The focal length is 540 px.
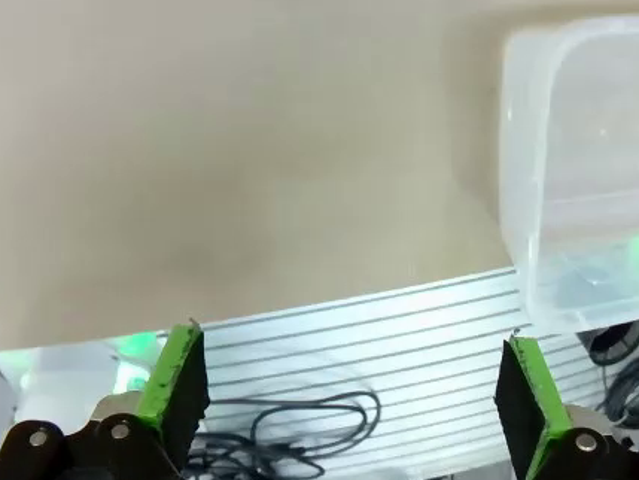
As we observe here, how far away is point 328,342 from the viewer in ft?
2.12

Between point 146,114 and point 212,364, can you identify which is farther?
point 212,364

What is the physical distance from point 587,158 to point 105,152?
367mm

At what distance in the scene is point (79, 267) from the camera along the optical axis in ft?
1.33

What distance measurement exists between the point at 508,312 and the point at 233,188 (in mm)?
423

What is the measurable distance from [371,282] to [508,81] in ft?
0.62

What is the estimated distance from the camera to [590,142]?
15.05 inches

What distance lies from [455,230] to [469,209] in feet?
0.07

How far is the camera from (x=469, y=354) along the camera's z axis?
67.9 cm

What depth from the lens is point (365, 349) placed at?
65.9cm

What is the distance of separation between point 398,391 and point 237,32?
0.53 m

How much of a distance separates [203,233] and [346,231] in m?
0.11

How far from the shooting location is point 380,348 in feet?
2.16

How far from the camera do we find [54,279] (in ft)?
1.34

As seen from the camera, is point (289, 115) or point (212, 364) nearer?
point (289, 115)

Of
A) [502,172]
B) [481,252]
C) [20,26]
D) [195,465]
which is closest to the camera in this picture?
[20,26]

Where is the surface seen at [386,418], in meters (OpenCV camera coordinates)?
(0.093, 0.248, 0.722)

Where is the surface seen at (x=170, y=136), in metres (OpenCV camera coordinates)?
(-0.103, -0.071, 0.359)

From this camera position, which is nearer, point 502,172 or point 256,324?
point 502,172

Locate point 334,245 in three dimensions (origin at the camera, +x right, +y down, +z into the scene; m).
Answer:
(0.011, 0.004, 0.411)

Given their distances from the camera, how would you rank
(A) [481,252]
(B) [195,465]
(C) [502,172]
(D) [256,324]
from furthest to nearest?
(B) [195,465] → (D) [256,324] → (A) [481,252] → (C) [502,172]

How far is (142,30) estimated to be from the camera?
0.32 meters

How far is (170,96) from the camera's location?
345 mm
